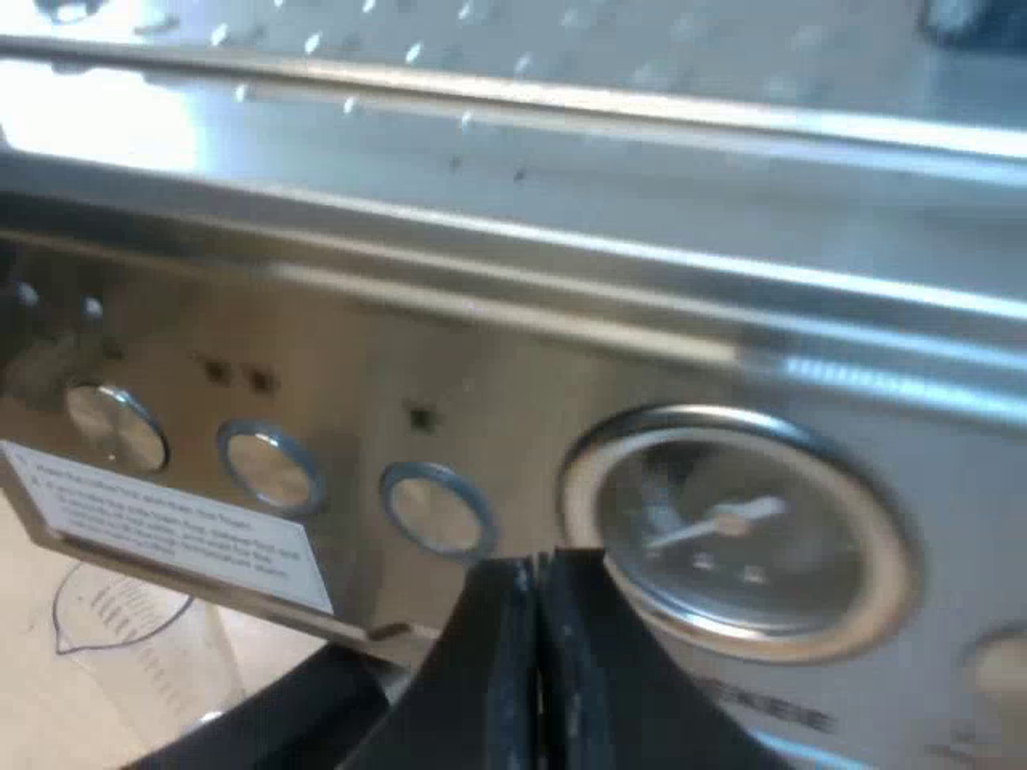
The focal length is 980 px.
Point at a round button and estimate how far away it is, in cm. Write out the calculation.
Location: (113, 421)
Opposite edges: (78, 387), (159, 469)
Span in the image = √((159 − 78)² + (469 − 387)²) = 115 px
Physical span ≈ 1.9 cm
Depth = focal length × physical span / span in the image = 980 × 1.9 / 115 = 16.2 cm
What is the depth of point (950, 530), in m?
0.114
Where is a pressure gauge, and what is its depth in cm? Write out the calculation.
Location: (750, 544)
Opposite edges: (607, 424), (869, 643)
Span in the image = √((869 − 607)² + (643 − 424)²) = 341 px
Physical span ≈ 4.6 cm
Depth = focal length × physical span / span in the image = 980 × 4.6 / 341 = 13.2 cm
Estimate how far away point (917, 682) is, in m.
0.132
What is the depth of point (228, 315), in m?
0.138
